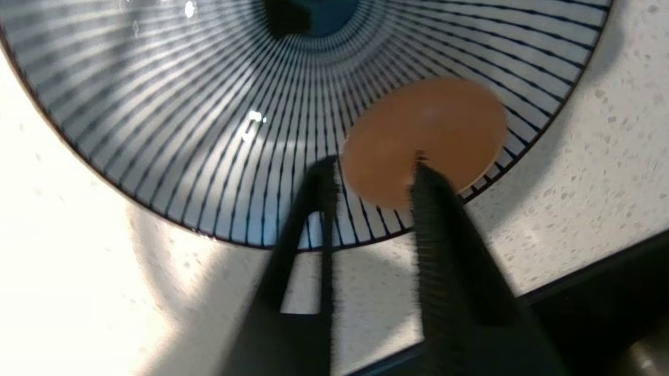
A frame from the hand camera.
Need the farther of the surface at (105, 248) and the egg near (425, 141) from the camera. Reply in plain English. The surface at (105, 248) is more distant.
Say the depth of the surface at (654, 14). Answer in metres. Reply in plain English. The camera is 0.192 metres from the surface at (654, 14).
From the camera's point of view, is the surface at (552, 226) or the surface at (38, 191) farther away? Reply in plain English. The surface at (552, 226) is more distant.
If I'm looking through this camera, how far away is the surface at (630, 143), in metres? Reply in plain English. About 0.224 metres.
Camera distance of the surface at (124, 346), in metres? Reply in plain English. Somewhere near 0.237 metres.
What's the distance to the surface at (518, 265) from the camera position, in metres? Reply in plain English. Approximately 0.252 metres.
